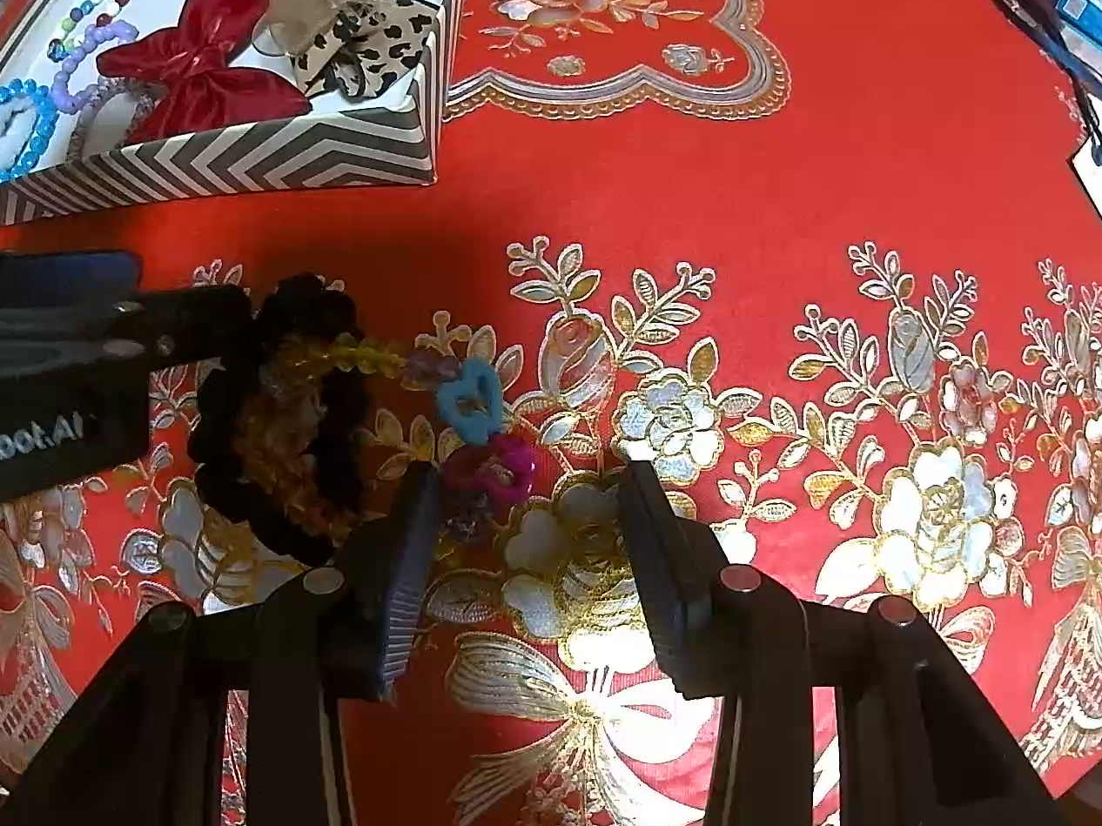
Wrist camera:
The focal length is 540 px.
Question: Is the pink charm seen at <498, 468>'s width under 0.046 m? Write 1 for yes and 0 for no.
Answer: 1

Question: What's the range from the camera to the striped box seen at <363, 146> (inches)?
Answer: 5.1 in

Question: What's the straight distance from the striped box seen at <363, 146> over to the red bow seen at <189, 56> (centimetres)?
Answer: 10.6 cm

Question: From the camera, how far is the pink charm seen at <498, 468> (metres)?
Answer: 0.129 m

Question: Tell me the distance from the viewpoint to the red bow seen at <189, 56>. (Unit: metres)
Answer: 0.155 m

